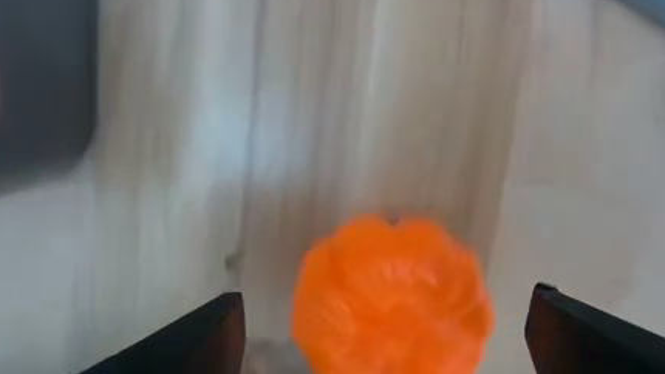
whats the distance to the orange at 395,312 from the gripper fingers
About 0.7 cm.
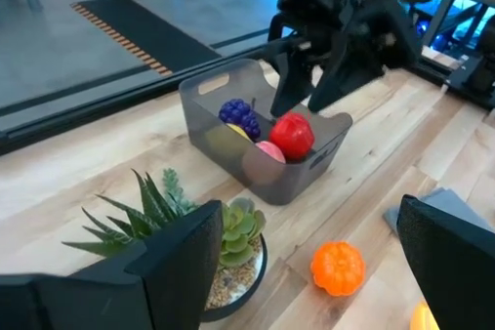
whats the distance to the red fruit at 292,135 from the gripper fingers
About 30.7 cm.
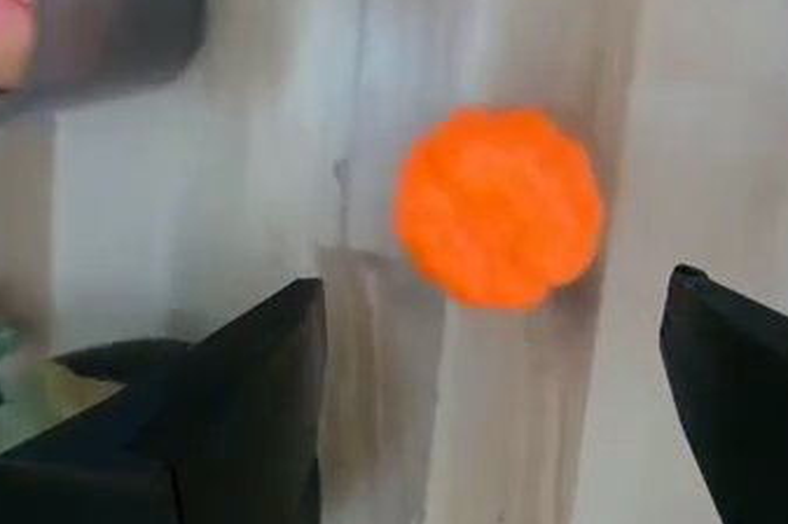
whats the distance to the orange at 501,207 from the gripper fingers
About 6.8 cm.
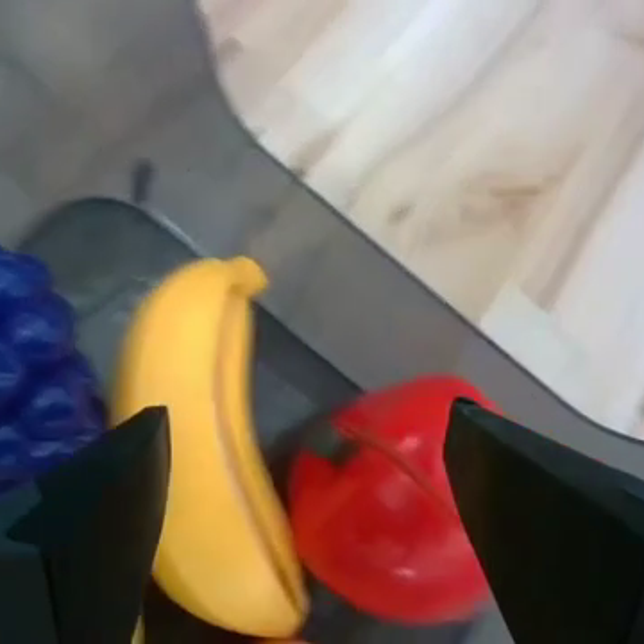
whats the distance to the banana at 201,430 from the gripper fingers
About 2.8 cm.
